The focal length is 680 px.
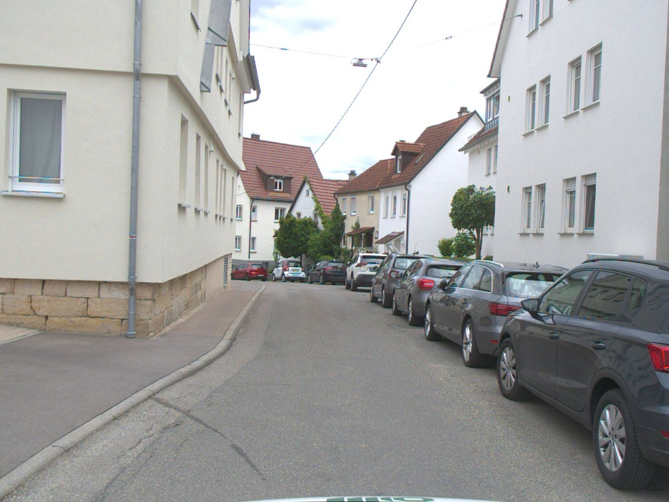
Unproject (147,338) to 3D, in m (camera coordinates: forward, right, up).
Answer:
(10.37, -2.85, -1.27)

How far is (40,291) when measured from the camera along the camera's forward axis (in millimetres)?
10185

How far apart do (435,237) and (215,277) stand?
23.4 m

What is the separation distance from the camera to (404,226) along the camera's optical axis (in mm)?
41149

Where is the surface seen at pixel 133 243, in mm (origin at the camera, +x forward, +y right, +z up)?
(10044, -2973, 106)

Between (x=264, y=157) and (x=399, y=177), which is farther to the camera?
(x=264, y=157)

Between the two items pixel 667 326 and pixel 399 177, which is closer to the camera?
pixel 667 326

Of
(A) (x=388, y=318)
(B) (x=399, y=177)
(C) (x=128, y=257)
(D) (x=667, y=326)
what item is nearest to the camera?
(D) (x=667, y=326)

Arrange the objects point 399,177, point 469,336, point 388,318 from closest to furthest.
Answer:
point 469,336, point 388,318, point 399,177

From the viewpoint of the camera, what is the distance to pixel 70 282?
10171 millimetres

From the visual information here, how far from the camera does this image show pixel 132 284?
9983mm

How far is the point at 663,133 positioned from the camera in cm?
1217

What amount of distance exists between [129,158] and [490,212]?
1945 cm

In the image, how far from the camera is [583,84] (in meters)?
15.9

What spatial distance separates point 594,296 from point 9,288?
836 centimetres

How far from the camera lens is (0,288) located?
32.1 feet

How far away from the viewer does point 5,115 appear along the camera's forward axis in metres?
9.98

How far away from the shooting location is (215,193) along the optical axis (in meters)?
17.6

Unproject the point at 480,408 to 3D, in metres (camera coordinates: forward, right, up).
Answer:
(6.73, 1.45, -1.50)

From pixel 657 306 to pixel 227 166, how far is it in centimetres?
1828

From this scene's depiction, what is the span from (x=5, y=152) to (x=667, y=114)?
1114 centimetres

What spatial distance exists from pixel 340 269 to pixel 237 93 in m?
19.6

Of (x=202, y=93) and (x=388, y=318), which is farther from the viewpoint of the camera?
(x=388, y=318)
